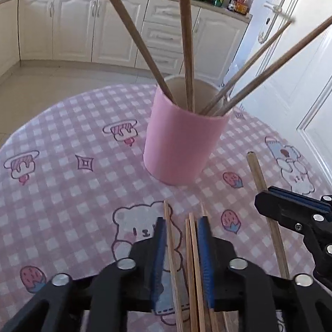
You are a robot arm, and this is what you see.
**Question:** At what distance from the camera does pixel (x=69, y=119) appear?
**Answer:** ~0.303m

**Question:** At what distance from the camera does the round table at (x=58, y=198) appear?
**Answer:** ~0.220m

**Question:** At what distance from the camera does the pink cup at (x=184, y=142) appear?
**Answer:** ~0.211m

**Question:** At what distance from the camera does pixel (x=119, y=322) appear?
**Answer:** ~0.050m

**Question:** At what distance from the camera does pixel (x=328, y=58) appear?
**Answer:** ~0.394m

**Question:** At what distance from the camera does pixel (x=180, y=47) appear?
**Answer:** ~1.594m

